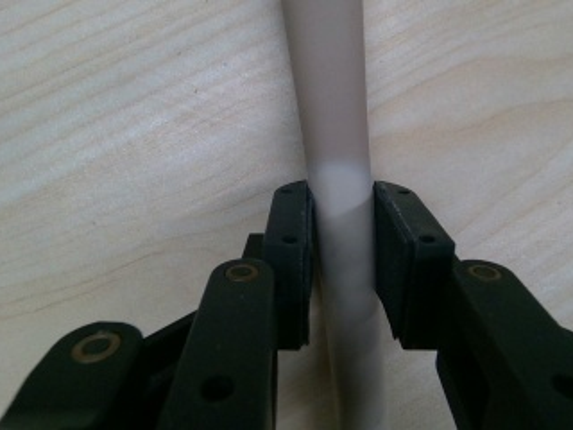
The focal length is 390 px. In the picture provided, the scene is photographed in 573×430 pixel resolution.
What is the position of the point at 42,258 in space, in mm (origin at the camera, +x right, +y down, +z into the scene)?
(-70, 13, 117)

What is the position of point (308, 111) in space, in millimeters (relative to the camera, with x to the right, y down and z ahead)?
(5, -24, 89)

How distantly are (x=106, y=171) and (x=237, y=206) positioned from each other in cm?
3.9

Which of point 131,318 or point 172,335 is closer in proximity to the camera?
point 172,335

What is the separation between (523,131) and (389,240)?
6.1 centimetres

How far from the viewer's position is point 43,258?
0.383 ft

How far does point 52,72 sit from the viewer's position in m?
0.117

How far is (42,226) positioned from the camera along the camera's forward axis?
4.59 inches

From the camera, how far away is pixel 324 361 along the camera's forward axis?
0.110 metres

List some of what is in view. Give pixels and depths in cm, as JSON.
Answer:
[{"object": "pale handle", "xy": [326, 99], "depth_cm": 8.6}]

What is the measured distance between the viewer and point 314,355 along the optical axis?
11.1cm

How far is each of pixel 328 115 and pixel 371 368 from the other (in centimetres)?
6.1

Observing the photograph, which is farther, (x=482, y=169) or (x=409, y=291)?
(x=482, y=169)

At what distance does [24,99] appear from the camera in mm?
117

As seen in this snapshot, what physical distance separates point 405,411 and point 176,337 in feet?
0.251

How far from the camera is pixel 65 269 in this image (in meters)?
0.116

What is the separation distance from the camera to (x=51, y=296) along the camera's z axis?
11.6cm
